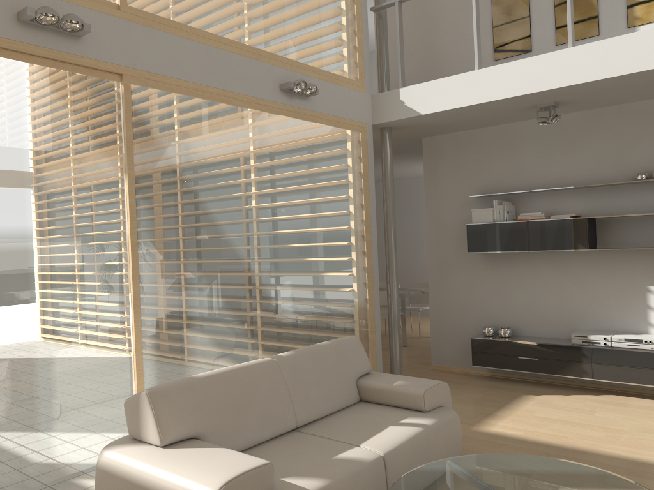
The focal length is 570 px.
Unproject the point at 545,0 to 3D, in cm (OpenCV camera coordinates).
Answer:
(220, -246, 569)

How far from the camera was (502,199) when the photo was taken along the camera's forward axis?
603 centimetres

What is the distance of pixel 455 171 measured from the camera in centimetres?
637

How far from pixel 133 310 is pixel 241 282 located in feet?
3.05

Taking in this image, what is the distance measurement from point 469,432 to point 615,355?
172cm

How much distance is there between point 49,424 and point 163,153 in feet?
5.91

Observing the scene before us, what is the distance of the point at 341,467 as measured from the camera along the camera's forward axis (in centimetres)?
278

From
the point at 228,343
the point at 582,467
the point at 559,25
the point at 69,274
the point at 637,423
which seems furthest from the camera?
the point at 559,25

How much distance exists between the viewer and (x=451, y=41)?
6348mm

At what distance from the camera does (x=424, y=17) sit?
655 cm

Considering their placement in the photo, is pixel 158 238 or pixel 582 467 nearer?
pixel 582 467

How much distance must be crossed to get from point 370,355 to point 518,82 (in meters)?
2.86

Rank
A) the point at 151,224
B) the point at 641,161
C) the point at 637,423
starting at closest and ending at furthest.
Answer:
the point at 151,224 → the point at 637,423 → the point at 641,161

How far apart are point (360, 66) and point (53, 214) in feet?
11.2

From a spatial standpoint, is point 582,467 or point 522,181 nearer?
point 582,467

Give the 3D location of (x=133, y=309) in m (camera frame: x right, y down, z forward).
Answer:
(-1.23, 0.41, 3.59)

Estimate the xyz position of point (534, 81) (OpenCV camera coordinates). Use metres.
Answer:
(1.73, -1.36, 4.70)

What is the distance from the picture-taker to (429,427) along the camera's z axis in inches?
132

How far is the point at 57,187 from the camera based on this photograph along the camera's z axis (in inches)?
129

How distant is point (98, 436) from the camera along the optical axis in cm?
341

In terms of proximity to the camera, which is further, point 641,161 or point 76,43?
point 641,161

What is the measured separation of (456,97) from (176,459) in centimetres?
393

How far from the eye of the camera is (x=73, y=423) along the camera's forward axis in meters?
3.29
